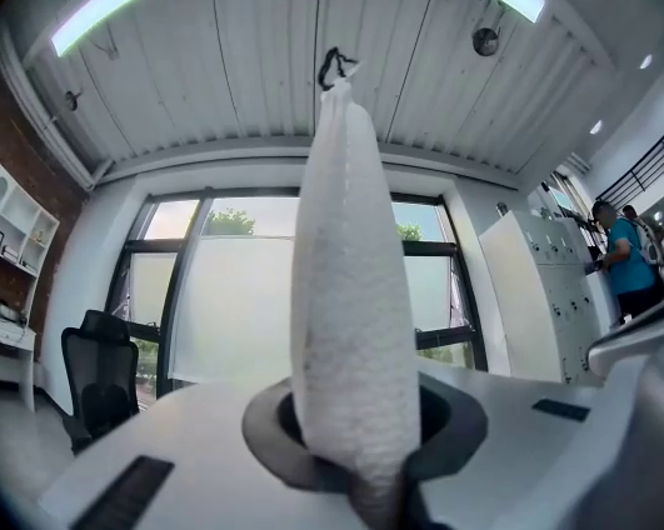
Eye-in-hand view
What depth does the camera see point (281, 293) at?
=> Approx. 1.49 m
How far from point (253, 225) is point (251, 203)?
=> Approx. 0.29 m
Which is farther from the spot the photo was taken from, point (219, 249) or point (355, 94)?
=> Point (219, 249)
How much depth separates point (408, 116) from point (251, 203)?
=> Approx. 0.48 m
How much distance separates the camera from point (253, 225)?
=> Approx. 1.73 m
